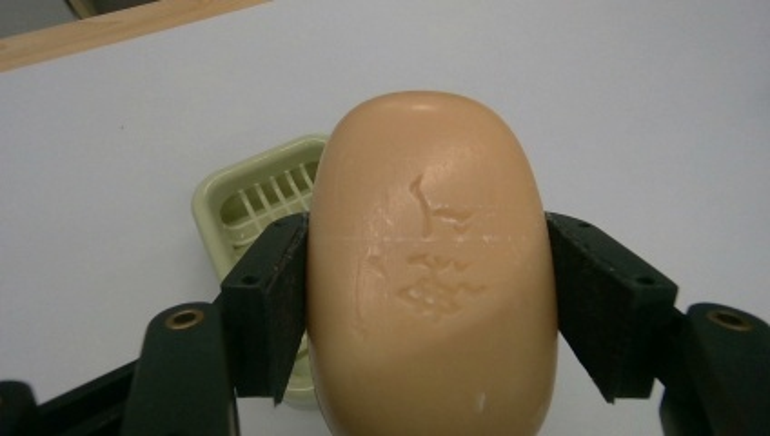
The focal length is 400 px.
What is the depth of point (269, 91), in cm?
27.7
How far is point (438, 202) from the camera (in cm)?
8.0
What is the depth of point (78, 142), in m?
0.248
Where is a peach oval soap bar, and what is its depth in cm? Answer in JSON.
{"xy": [431, 298], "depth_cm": 7.5}
